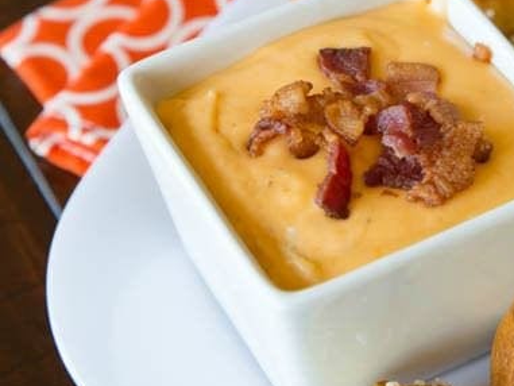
> the camera and the spot at pixel [182, 359] less than 130 centimetres apart? Format: JSON
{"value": true}
> What distance is the orange cheese dip near [296, 182] from the camera at? In centimetres, please. Format: JSON
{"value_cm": 68.7}
> Let me know the depth of the white square bowl near [400, 285]. In centimetres, please. Format: JSON
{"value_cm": 67.1}
